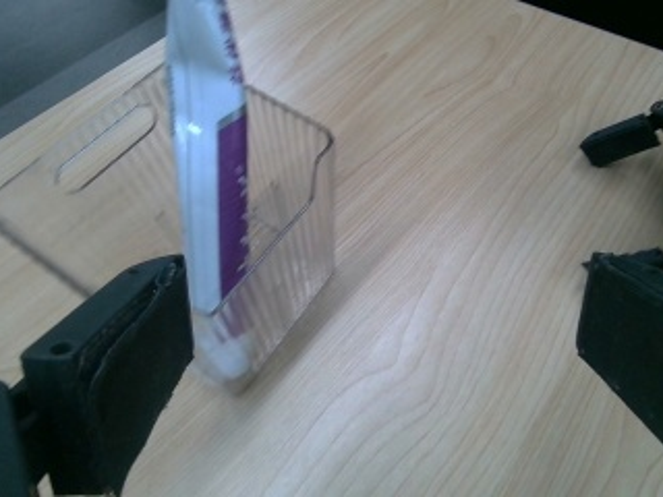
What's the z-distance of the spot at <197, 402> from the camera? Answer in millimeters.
Roughly 238 millimeters from the viewpoint.

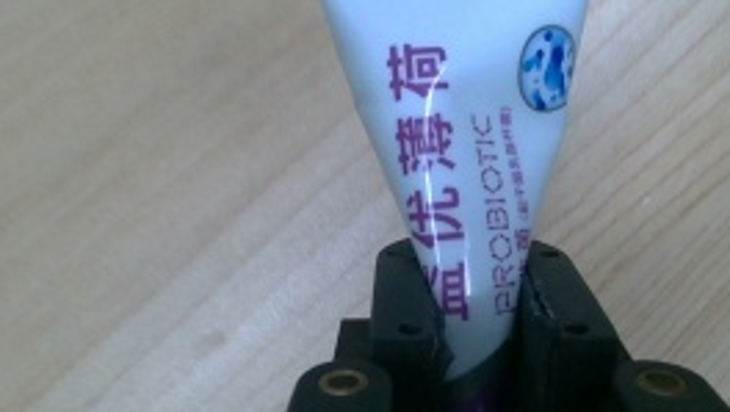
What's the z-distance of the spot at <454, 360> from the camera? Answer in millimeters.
Roughly 87 millimeters from the viewpoint.

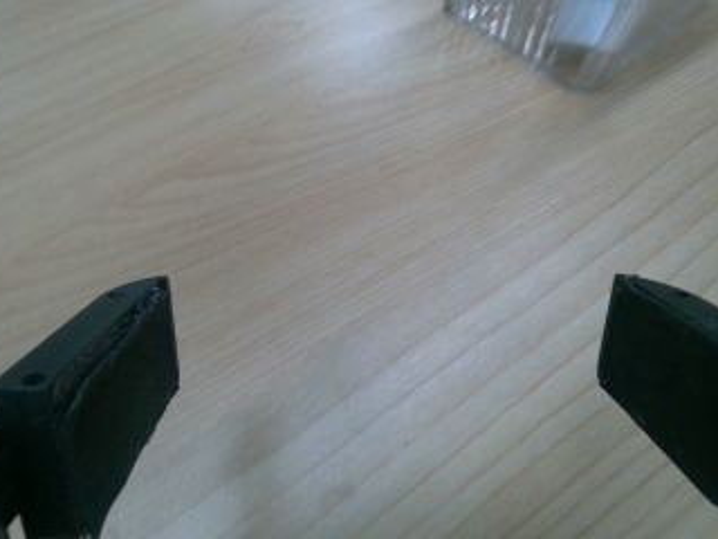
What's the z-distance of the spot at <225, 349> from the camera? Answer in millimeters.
Roughly 151 millimeters from the viewpoint.

